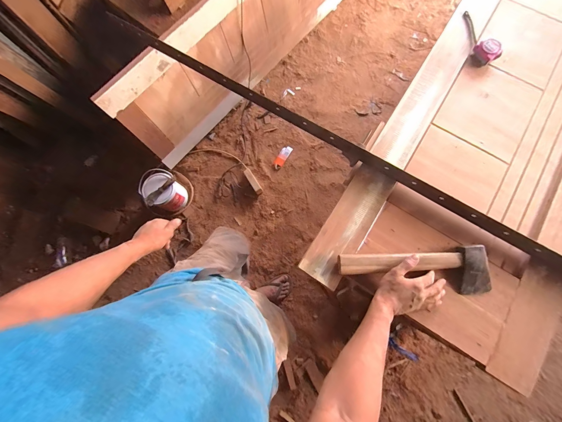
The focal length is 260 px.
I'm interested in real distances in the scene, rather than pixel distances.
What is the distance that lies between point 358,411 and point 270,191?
1.23 meters

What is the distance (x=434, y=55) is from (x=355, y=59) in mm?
1167

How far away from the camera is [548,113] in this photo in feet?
2.48

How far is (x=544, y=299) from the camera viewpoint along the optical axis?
0.62 meters

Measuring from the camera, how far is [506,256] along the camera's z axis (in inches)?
25.19

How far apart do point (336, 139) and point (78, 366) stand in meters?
0.65

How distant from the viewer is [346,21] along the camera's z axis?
1862mm

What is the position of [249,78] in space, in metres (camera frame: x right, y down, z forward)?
(-0.200, -0.833, 1.634)

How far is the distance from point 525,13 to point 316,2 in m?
1.27

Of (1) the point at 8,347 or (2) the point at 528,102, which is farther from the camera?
(2) the point at 528,102

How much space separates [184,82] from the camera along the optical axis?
4.356ft

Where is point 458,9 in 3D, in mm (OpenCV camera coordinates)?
(575, -651, 839)

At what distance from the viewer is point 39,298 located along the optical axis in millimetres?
382

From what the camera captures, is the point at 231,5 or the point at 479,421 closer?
the point at 231,5

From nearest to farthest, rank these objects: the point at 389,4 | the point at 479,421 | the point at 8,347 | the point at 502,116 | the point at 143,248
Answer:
1. the point at 8,347
2. the point at 143,248
3. the point at 502,116
4. the point at 479,421
5. the point at 389,4

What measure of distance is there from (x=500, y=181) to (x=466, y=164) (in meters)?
0.09

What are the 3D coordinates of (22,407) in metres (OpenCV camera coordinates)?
(-0.164, 0.125, 0.165)

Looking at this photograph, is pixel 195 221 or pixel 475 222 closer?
pixel 475 222

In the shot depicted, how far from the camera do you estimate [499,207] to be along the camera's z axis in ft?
2.22

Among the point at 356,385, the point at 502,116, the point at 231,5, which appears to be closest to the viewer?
the point at 356,385

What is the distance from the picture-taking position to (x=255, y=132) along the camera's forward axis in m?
1.64

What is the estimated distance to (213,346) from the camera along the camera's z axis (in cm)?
33.0

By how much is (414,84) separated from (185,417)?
90.2cm
